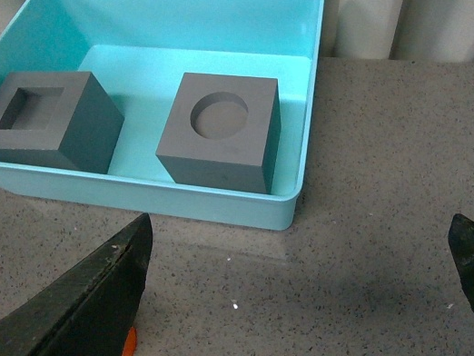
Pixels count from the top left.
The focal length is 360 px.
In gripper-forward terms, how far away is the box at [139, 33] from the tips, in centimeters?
Approx. 38.6 centimeters.

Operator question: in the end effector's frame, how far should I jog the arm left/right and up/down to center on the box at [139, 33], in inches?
Left 6.5 inches, down 1.5 inches.

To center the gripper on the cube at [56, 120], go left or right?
Left.

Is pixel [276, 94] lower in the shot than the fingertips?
No.

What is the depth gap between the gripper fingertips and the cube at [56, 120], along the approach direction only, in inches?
Approx. 8.4 inches.

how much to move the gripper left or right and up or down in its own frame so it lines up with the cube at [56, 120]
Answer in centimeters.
Left 19.5 centimeters, down 7.5 centimeters.

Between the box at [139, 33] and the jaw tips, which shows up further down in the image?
The jaw tips.

